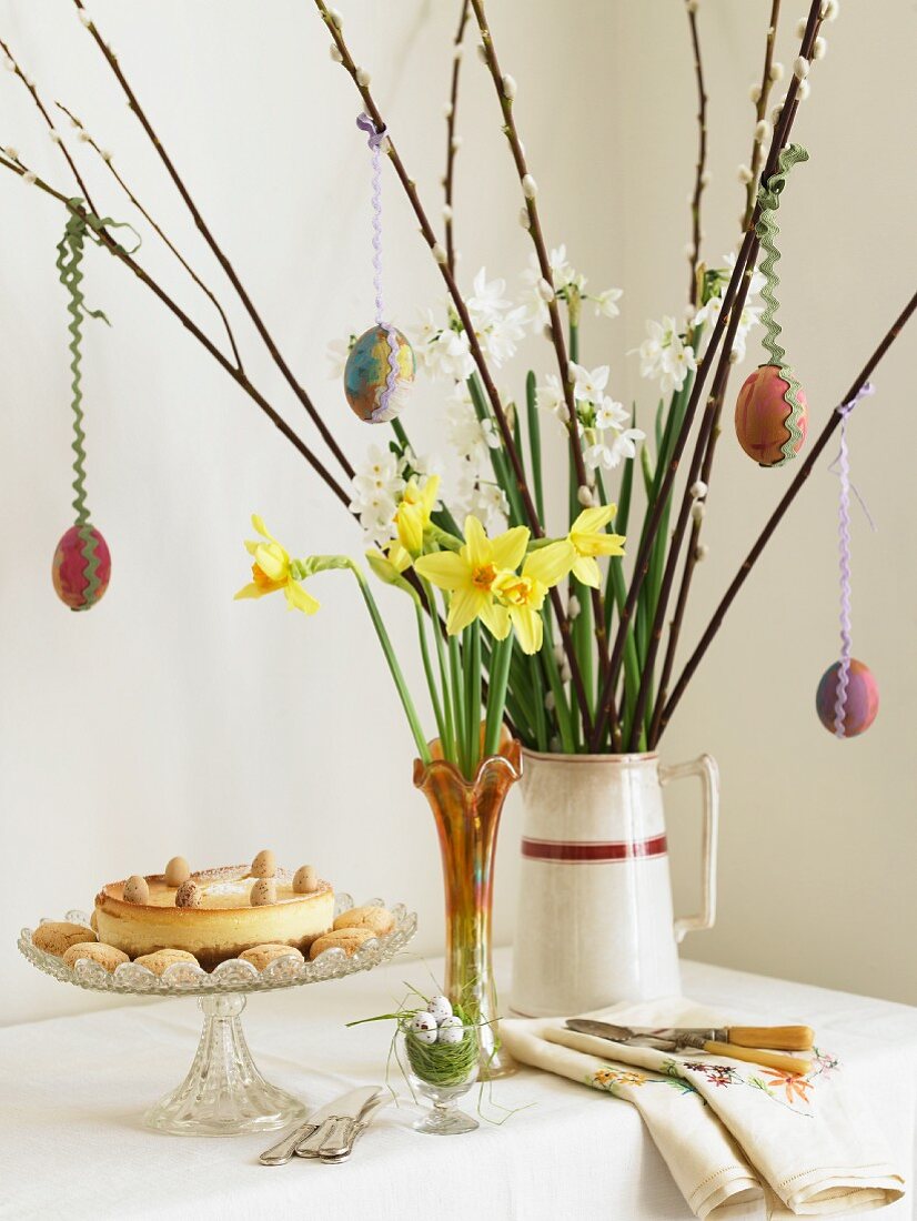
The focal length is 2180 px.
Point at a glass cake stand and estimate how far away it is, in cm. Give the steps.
Position in the image: (222, 1033)
Opposite edges: (32, 964), (413, 935)
Apparent size = sqrt((413 - 32)^2 + (964 - 935)^2) = 382 px
True size ≈ 23.9 cm
Depth = focal length * true size / apparent size = 2180 * 23.9 / 382 = 136.4 cm
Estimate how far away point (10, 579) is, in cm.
165.5
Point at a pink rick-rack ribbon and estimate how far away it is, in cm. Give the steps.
Position in the image: (844, 553)
Opposite edges: (842, 736), (866, 382)
Apparent size = sqrt((866 - 842)^2 + (736 - 382)^2) = 355 px
True size ≈ 26.0 cm
Depth = focal length * true size / apparent size = 2180 * 26.0 / 355 = 159.7 cm
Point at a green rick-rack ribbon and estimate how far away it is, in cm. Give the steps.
Position in the image: (74, 345)
Opposite edges: (78, 199), (86, 606)
Apparent size = sqrt((86 - 78)^2 + (606 - 199)^2) = 407 px
True size ≈ 30.3 cm
Depth = focal length * true size / apparent size = 2180 * 30.3 / 407 = 162.3 cm
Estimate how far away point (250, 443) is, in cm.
179.2
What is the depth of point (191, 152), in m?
1.758
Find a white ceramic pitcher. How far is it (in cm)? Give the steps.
Position in the image: (601, 880)
Opposite edges: (576, 1012), (625, 756)
Apparent size = sqrt((625 - 576)^2 + (1012 - 756)^2) = 261 px
True size ≈ 18.8 cm
Depth = focal length * true size / apparent size = 2180 * 18.8 / 261 = 157.0 cm
